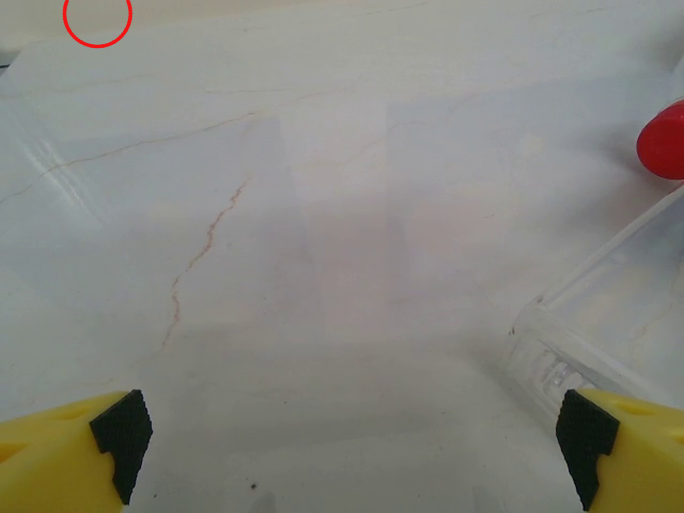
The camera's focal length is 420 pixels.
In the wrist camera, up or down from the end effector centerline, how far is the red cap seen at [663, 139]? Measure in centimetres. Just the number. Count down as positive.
-3.9
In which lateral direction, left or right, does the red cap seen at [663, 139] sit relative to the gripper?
right
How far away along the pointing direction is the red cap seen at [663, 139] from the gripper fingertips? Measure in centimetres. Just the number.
12.0
